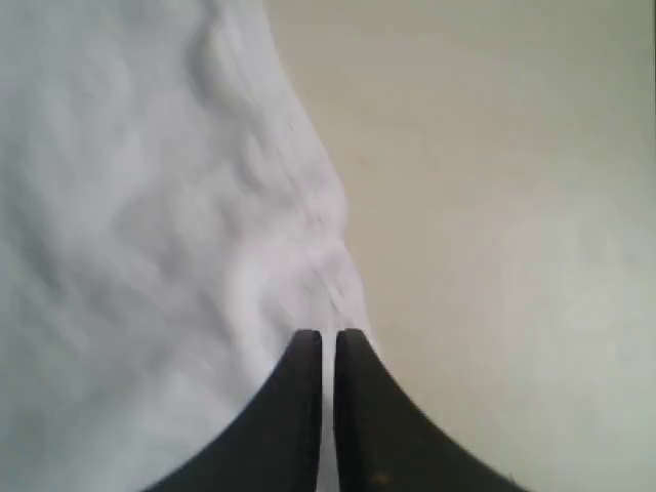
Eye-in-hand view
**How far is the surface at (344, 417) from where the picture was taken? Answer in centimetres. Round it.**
Roughly 10 cm from the viewpoint.

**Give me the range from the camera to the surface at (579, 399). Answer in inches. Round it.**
About 10 in from the camera.

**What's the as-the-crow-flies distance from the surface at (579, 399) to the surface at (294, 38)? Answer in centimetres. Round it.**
~23 cm

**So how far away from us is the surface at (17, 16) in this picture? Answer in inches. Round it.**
It's about 8 in away.

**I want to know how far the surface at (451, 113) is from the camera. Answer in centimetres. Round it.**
I'd estimate 25 cm.

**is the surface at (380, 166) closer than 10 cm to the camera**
no

